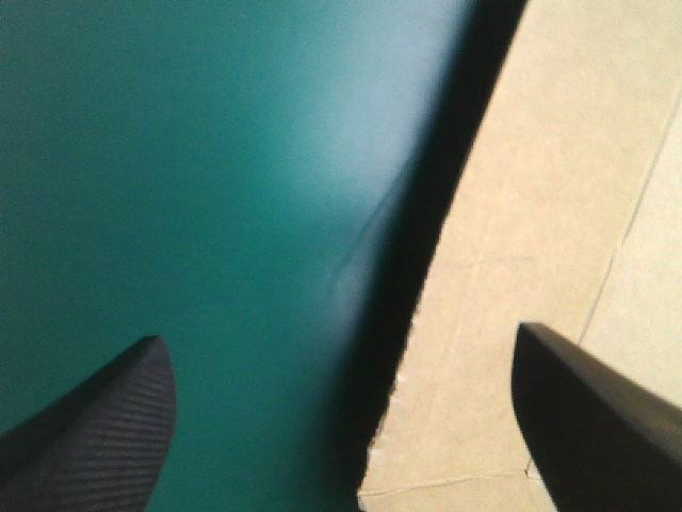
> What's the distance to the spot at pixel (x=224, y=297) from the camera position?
~21.1 centimeters
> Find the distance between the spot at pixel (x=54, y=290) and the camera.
~20.3 centimeters
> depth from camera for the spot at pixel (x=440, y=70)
~20.3 centimeters
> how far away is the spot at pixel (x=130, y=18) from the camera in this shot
~18.9 centimeters
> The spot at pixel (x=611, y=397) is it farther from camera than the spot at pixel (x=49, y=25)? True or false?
false
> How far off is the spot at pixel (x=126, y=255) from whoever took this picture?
~20.4 centimeters
